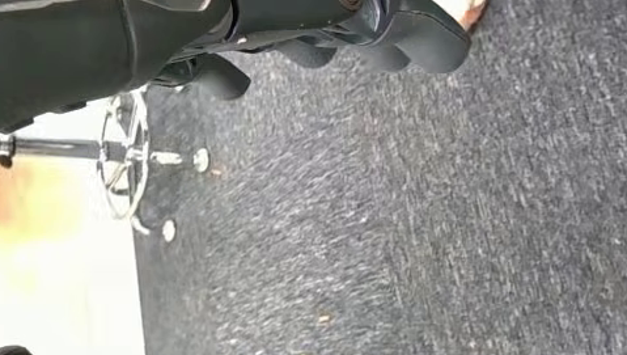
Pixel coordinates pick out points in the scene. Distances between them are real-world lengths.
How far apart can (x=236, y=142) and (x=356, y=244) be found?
37.8 cm

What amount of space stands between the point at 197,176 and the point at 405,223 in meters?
0.58

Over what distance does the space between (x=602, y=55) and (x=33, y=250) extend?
4.286 ft

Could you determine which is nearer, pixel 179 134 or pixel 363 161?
pixel 363 161

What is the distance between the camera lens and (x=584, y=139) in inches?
23.08

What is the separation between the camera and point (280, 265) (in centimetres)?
95.8

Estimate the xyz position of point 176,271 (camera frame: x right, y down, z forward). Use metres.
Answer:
(-0.307, 0.211, 1.249)

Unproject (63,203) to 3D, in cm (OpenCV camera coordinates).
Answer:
(-64.8, 6.9, 145.2)

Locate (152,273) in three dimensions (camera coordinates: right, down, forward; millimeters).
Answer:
(-386, 229, 1339)

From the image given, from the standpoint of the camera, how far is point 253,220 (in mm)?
1032

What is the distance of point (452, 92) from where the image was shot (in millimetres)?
719

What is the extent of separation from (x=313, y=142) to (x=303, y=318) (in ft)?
0.94

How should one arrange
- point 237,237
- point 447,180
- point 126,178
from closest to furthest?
point 447,180 → point 237,237 → point 126,178

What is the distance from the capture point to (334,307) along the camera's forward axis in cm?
85.4

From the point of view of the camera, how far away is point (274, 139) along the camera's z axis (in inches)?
39.45

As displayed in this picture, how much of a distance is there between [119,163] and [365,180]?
714 millimetres

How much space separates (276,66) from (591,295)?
0.64 m

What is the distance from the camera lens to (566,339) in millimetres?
586

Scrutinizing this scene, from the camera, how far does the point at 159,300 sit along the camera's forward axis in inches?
51.50

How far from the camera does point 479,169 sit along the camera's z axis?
0.68 m

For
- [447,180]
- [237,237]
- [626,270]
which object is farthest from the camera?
[237,237]

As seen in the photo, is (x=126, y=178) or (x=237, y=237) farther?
(x=126, y=178)
